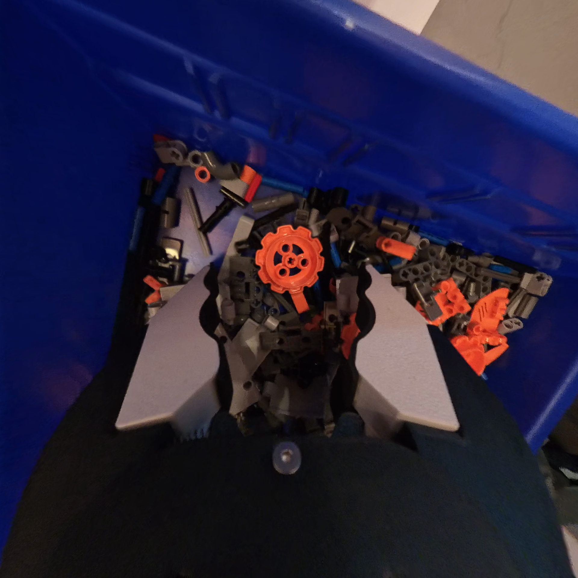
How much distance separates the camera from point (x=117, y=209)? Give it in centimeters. 11.5
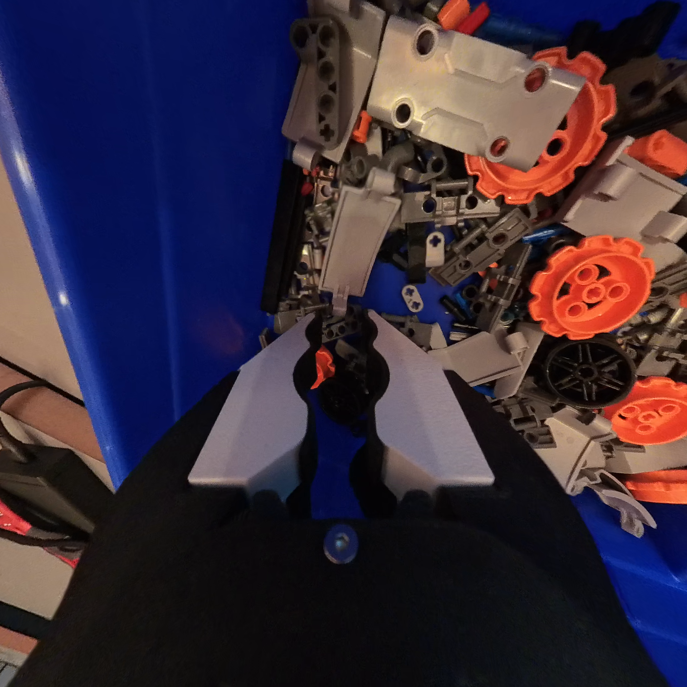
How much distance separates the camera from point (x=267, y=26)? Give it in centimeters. 8.6
